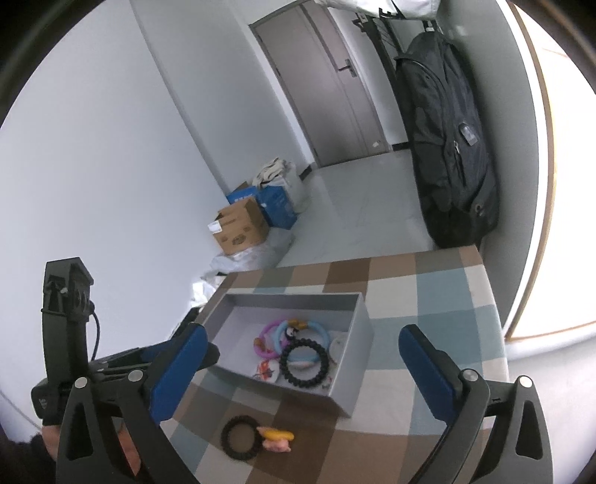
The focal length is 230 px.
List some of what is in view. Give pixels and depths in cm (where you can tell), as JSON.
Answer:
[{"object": "grey open box", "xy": [363, 337], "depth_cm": 19.1}, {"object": "black coil hair tie", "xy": [304, 359]}]

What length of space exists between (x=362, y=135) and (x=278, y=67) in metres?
1.194

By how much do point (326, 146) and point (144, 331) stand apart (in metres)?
2.389

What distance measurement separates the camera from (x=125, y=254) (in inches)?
32.03

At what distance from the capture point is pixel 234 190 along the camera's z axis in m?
1.492

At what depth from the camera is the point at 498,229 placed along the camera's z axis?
34.9 centimetres

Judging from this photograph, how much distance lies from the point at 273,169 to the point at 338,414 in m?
1.462

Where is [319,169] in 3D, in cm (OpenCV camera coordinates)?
(17.0, -103.4, 252.0)

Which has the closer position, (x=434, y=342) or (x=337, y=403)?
(x=337, y=403)

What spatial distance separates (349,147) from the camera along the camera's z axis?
2246 millimetres

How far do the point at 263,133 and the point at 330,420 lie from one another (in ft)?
6.830

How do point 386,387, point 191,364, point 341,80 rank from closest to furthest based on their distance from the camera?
point 191,364 → point 386,387 → point 341,80

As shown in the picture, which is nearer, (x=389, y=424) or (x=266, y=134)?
(x=389, y=424)

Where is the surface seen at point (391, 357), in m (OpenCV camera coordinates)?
(0.083, 0.094, 0.194)

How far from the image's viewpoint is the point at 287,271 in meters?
0.381

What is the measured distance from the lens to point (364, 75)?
1649 mm

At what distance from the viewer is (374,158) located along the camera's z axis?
7.052 feet

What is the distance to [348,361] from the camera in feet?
0.514
